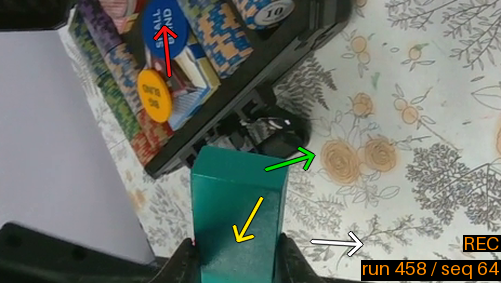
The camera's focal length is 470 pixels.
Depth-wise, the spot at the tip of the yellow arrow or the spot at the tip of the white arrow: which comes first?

spot at the tip of the yellow arrow

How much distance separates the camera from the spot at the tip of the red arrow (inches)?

15.1

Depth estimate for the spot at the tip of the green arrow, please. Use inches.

16.1

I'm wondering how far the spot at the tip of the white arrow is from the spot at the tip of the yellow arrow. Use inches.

11.4

